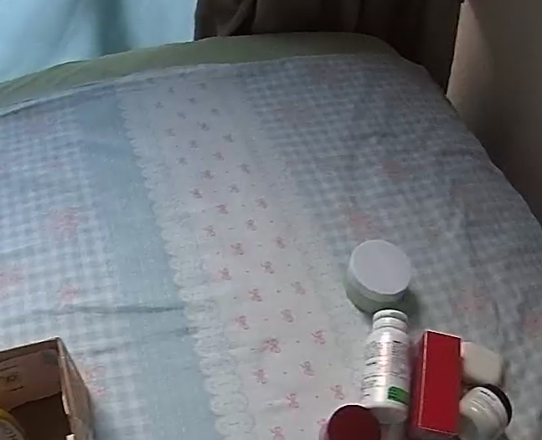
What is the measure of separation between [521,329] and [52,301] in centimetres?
54.6

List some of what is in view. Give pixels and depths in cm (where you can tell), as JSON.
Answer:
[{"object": "white bottle", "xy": [385, 365], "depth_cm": 46.9}, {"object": "red box", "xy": [436, 386], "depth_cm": 46.9}, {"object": "bed", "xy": [7, 227], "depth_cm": 58.0}, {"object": "red-lidded jar", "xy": [354, 436], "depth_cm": 43.0}, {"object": "open cardboard box", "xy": [86, 427]}]

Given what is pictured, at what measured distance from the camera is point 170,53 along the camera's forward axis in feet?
2.72

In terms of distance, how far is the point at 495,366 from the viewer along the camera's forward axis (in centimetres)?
50.8

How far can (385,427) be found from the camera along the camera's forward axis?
18.71 inches

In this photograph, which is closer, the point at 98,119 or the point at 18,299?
the point at 18,299

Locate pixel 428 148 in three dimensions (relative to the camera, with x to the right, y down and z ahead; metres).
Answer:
(0.235, -0.115, 0.735)

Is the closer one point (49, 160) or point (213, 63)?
point (49, 160)

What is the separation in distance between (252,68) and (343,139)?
19.7 centimetres

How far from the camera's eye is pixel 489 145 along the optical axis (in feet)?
3.18

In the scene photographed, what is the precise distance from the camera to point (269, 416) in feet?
1.54

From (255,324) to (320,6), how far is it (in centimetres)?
66.1

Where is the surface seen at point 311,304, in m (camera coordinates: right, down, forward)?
(0.044, 0.090, 0.551)

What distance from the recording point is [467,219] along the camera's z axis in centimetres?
64.9

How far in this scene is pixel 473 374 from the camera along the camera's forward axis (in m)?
0.50

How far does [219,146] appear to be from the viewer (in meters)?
0.69

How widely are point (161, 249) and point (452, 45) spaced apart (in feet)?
2.49

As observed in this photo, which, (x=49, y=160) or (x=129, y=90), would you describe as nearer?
(x=49, y=160)
